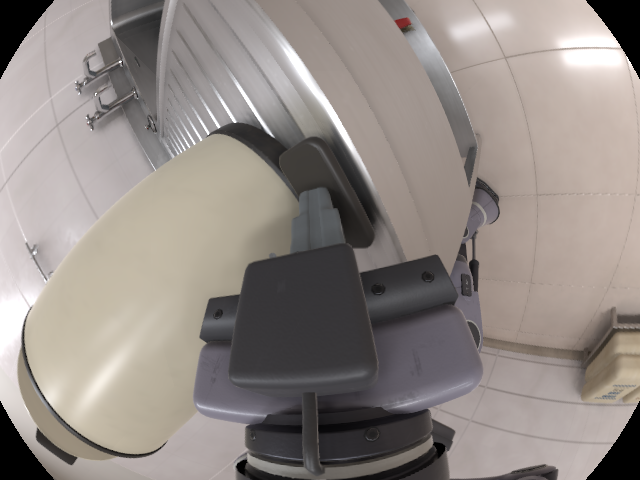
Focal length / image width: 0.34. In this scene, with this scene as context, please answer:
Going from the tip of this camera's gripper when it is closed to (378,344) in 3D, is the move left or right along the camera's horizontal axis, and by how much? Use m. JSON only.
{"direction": "right", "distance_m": 0.018}

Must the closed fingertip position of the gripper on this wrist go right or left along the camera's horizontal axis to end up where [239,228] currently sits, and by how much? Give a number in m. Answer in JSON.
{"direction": "left", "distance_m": 0.057}

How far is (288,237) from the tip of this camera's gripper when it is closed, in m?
0.039

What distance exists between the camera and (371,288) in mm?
69

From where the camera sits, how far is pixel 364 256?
0.224 meters

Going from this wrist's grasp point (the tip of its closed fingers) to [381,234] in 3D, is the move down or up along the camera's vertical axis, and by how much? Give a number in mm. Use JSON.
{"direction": "down", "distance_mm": 21}

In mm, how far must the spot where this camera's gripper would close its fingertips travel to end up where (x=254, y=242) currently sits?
55

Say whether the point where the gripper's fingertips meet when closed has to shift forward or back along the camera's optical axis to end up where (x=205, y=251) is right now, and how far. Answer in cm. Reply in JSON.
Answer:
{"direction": "back", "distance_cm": 2.0}

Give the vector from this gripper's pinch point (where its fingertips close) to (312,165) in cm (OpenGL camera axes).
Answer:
(-0.3, 2.5, 1.5)

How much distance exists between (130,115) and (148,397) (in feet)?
2.517

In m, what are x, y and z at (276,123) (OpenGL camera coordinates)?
(-0.039, 0.104, -0.171)

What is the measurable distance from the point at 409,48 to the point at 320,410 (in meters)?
0.430

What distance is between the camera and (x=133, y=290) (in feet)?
0.346

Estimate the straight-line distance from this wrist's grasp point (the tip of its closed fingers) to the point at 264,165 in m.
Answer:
0.059

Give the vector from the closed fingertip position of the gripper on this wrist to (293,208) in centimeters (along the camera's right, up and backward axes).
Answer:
(-2.0, 0.1, -2.1)

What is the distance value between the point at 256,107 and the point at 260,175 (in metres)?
0.073

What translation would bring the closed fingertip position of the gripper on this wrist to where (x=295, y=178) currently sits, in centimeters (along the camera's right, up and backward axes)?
(-1.7, 2.2, -0.4)

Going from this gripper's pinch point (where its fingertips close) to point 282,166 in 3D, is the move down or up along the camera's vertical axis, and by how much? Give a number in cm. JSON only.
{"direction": "up", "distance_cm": 3.2}

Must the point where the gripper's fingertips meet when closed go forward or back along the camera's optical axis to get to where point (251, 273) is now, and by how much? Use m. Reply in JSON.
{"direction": "back", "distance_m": 0.100}

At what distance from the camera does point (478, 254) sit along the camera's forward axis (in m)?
1.048
